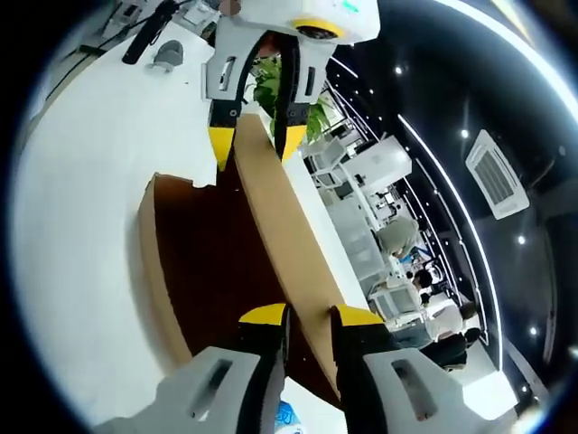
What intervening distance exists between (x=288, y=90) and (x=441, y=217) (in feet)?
17.661

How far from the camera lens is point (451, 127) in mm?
2394

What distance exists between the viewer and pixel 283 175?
0.147 m

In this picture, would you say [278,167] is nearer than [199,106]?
Yes

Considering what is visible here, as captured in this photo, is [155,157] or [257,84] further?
[257,84]

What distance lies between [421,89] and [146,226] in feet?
13.944

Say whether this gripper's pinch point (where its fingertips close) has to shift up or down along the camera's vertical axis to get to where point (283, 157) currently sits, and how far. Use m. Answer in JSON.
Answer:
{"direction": "up", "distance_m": 0.113}

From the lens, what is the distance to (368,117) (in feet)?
15.975

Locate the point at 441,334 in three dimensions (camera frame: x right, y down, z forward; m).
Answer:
(1.641, 1.333, 1.475)

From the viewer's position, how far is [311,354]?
95 millimetres

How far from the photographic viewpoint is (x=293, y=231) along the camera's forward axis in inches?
4.96

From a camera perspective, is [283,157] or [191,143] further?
[191,143]

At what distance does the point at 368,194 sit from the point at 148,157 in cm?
506.2

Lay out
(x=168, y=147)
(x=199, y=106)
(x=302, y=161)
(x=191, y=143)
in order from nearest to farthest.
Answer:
(x=168, y=147)
(x=191, y=143)
(x=199, y=106)
(x=302, y=161)

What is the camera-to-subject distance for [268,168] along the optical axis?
0.145 m

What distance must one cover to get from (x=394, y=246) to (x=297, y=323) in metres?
2.414

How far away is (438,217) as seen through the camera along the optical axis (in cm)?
412.2

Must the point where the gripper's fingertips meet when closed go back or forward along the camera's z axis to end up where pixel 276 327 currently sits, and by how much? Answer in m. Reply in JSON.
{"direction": "back", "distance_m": 0.051}

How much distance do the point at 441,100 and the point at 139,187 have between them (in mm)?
3981

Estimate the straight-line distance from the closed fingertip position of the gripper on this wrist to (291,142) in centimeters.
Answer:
13.1

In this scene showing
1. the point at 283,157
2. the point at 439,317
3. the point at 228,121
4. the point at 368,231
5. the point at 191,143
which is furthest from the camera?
the point at 439,317

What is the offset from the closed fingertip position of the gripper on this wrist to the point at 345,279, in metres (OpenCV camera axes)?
(0.182, 0.203, 0.658)

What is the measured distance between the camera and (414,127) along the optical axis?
11.584ft

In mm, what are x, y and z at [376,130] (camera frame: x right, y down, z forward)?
(2189, -2610, 4823)

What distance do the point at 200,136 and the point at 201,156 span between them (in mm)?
83

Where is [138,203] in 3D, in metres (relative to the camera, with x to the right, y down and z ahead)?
(-0.260, -0.026, 0.222)

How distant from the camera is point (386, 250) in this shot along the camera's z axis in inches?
89.93
